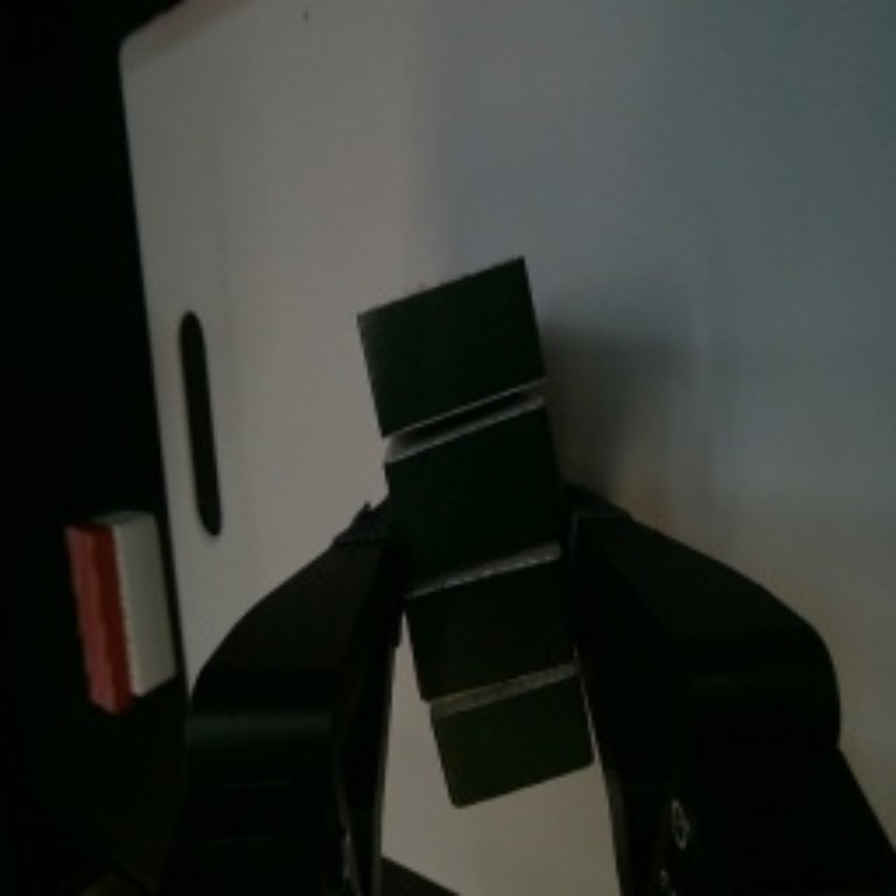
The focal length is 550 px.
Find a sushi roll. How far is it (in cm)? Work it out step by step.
Location: (456, 369)
Edges: (369, 375), (534, 317)
Apparent span = sqrt((534 - 369)^2 + (375 - 317)^2) = 175 px
Actual span: about 3.5 cm
Distance = focal length * actual span / apparent span = 550 * 3.5 / 175 = 11.0 cm
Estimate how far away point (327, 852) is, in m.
0.067
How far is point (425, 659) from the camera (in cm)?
11.8
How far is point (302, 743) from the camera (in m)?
0.070
